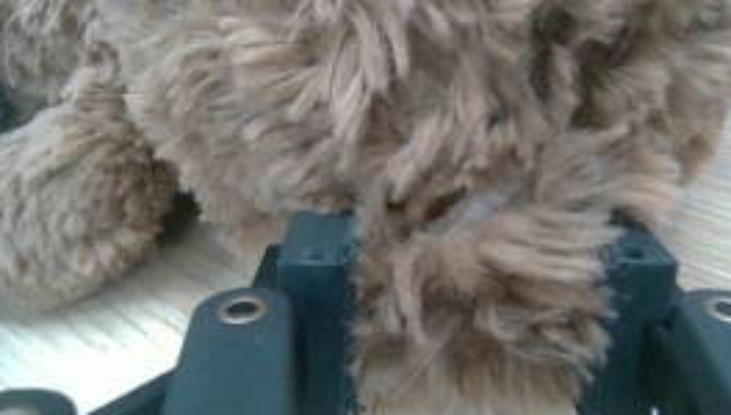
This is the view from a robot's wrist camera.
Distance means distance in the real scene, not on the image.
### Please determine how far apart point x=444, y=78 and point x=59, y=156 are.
In the real scene, point x=444, y=78 and point x=59, y=156 are separated by 11.7 cm, point to point.

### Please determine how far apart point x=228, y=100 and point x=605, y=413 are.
In the real scene, point x=228, y=100 and point x=605, y=413 are separated by 6.5 cm, point to point.

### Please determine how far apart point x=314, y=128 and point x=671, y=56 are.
In the real scene, point x=314, y=128 and point x=671, y=56 are separated by 4.7 cm, point to point.

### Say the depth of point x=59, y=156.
The distance between the lens and point x=59, y=156 is 15.4 cm.

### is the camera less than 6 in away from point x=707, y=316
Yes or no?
Yes.

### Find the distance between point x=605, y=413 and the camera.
The range from the camera to point x=605, y=413 is 7.7 cm.

